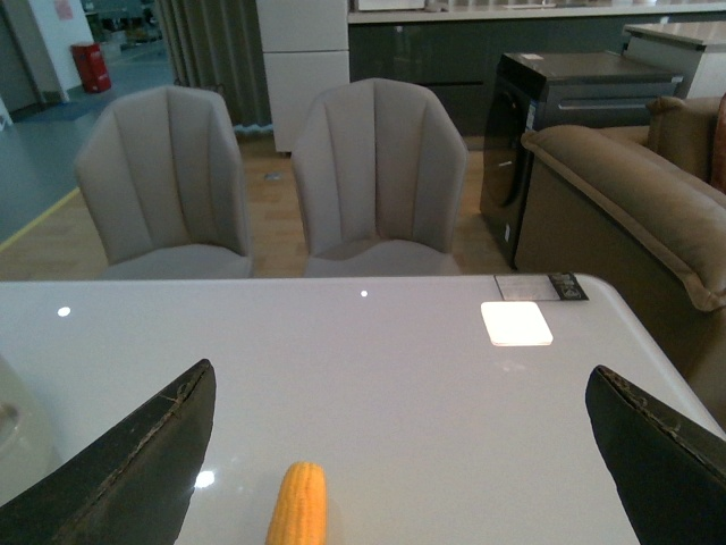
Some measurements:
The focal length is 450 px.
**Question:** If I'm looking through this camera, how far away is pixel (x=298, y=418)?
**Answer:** 52.3 cm or so.

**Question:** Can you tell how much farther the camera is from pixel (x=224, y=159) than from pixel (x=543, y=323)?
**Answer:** 50.0 cm behind.

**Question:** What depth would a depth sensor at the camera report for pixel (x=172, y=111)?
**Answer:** Around 116.1 cm.

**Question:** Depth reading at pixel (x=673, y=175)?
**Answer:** Maybe 118.7 cm.

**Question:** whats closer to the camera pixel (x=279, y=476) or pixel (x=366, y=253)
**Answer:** Pixel (x=279, y=476) is closer to the camera.

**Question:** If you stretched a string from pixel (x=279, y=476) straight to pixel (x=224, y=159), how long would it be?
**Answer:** Best guess: 92.1 cm.

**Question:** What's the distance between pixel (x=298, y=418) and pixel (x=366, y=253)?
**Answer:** 82.9 cm

